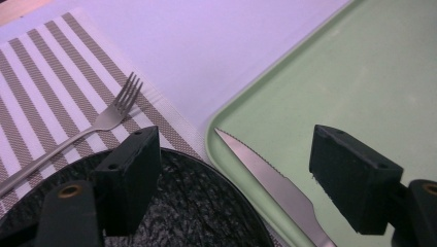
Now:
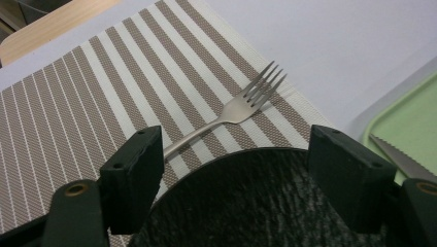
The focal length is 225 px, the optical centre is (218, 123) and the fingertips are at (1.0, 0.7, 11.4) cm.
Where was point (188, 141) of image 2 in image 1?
[60, 150]
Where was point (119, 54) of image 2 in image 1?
[1, 72]
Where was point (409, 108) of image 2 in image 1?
[249, 104]
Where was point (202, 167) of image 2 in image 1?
[63, 169]
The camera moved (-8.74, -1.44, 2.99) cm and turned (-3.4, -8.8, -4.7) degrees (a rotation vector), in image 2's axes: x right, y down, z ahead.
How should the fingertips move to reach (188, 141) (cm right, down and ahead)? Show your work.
In image 1: (60, 150)
Lens distortion: small
With the camera's turn undone = (60, 150) rotated by (3.4, 8.8, 4.7) degrees = (106, 124)
Shift in x = 106 - 188 = -82 px
Pixels from centre = 106 - 218 = -112 px
Depth = (focal length * move right - pixels from centre * move ahead) / shift = (225 * (-8.74) - (-112) * 2.99) / (-82) = (-1966.5 - (-334.88)) / (-82) = -1631.62 / (-82) = 19.9 cm
Right of the camera = (x - centre x) * depth / focal length = (188 - 218) * 19.9 / 225 = -2.7 cm
Down from the camera = (y - centre y) * depth / focal length = (141 - 123) * 19.9 / 225 = 1.6 cm
From the fingertips = (right, down, depth) - fingertips = (-2.7, 1.6, 19.9) - (1.0, 0.7, 11.4) = (-3.7, 0.9, 8.5) cm
Would the fingertips close on that exact spot? no
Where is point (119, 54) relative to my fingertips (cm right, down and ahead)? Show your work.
In image 1: (1, 72)
Lens distortion: small
With the camera's turn undone = (1, 72) rotated by (3.4, 8.8, 4.7) degrees = (61, 50)
Shift in x = 61 - 119 = -58 px
Pixels from centre = 61 - 218 = -157 px
Depth = (focal length * move right - pixels from centre * move ahead) / shift = (225 * (-8.74) - (-157) * 2.99) / (-58) = (-1966.5 - (-469.43)) / (-58) = -1497.07 / (-58) = 25.8 cm
Right of the camera: about -11.6 cm
Down from the camera: about -8.1 cm
From the fingertips = (right, down, depth) - fingertips = (-11.6, -8.1, 25.8) - (1.0, 0.7, 11.4) = (-12.6, -8.8, 14.4) cm
Would the fingertips close on that exact spot? no
